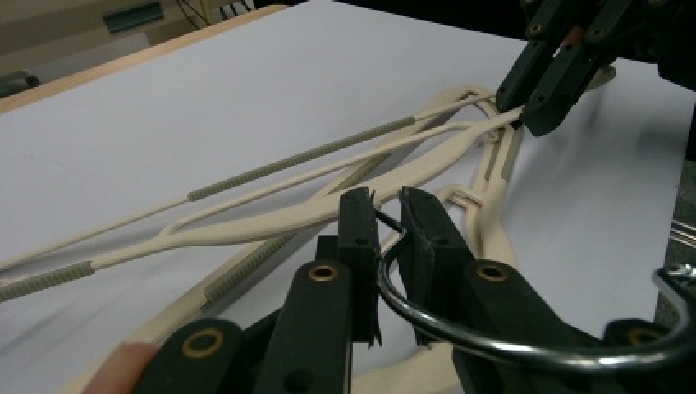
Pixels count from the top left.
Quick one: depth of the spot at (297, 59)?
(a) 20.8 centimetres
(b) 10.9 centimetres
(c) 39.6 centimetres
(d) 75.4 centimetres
c
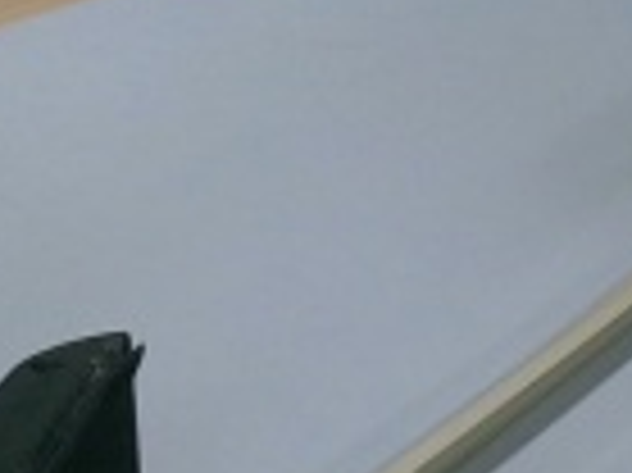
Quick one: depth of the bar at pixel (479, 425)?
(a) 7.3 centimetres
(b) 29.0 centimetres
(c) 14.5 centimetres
b
